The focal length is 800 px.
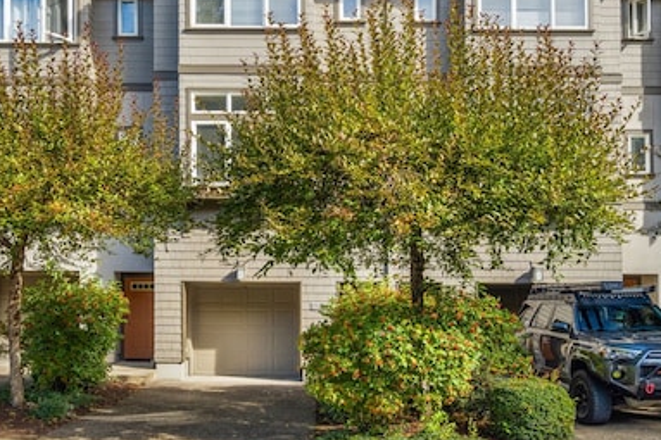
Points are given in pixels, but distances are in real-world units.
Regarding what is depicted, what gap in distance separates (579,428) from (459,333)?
10.3 ft

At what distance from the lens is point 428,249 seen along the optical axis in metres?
10.8

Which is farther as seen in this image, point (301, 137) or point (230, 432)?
point (230, 432)

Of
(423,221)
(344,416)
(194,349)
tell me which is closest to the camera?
(423,221)

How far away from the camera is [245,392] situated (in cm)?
1634

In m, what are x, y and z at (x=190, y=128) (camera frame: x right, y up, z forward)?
(-3.04, 1.99, 17.23)

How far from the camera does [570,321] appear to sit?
538 inches

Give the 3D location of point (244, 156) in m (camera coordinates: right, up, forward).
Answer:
(-1.18, 0.87, 10.84)

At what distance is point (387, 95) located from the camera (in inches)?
408

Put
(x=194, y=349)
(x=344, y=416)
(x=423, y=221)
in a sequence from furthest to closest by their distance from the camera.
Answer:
(x=194, y=349) → (x=344, y=416) → (x=423, y=221)

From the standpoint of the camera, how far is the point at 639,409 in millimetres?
13272

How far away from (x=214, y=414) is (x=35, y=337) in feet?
11.1

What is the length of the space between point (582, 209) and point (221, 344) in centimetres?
1125

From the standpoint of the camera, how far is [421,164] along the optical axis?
1002 centimetres

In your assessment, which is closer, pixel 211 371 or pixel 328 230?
pixel 328 230

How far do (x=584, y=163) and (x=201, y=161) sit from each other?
6.02 m

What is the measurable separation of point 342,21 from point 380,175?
9320mm

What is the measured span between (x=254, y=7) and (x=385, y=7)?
25.3 feet

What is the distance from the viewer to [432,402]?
10.9m

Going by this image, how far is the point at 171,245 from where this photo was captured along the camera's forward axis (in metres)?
17.9

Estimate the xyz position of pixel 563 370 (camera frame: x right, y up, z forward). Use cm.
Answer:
(385, -247, 1352)

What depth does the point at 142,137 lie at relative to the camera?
1367 cm

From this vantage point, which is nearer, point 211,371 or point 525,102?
point 525,102
